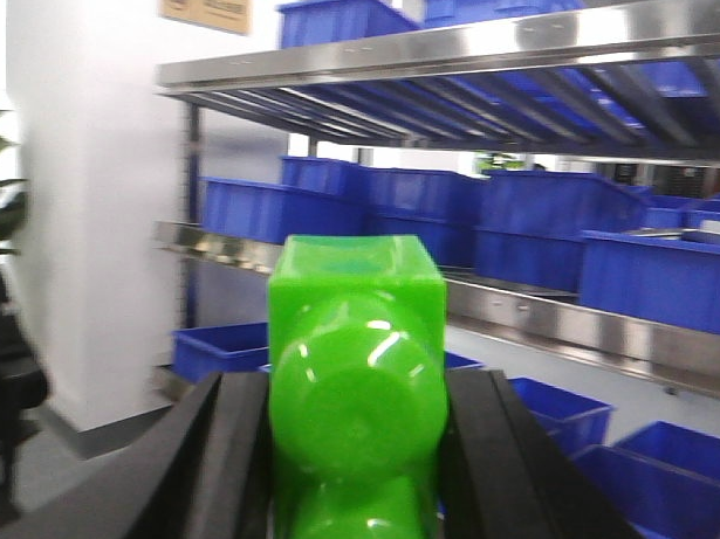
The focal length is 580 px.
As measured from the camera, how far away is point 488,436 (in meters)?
0.093

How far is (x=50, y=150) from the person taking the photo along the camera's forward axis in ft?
7.047

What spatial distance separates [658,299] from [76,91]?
187.9 centimetres

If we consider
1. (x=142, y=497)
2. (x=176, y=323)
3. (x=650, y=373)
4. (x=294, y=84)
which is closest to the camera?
(x=142, y=497)

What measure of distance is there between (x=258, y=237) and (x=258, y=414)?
165.8cm

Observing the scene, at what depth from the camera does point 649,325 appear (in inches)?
42.12

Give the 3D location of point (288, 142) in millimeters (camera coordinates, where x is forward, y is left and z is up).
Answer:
(2554, 319, 570)

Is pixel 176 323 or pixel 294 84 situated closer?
pixel 294 84

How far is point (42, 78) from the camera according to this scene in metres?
2.166

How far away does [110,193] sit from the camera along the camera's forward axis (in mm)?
2044

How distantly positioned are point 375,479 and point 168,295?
2284 mm

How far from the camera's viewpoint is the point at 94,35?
1.920 meters

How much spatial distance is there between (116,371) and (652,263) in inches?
72.78

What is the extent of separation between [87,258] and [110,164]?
1.135 ft

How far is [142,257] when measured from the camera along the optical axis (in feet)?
7.084

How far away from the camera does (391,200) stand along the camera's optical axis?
6.655 feet

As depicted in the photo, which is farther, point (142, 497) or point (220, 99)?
point (220, 99)

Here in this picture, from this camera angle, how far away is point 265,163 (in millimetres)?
2475

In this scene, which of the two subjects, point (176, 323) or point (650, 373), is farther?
point (176, 323)

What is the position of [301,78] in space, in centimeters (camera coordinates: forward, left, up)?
(152.3, 15.6, 51.0)

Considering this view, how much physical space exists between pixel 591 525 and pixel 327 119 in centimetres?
210.0

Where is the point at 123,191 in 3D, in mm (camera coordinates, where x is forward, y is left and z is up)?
(2076, 857, 285)

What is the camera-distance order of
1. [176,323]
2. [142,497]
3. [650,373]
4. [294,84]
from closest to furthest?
[142,497] < [650,373] < [294,84] < [176,323]
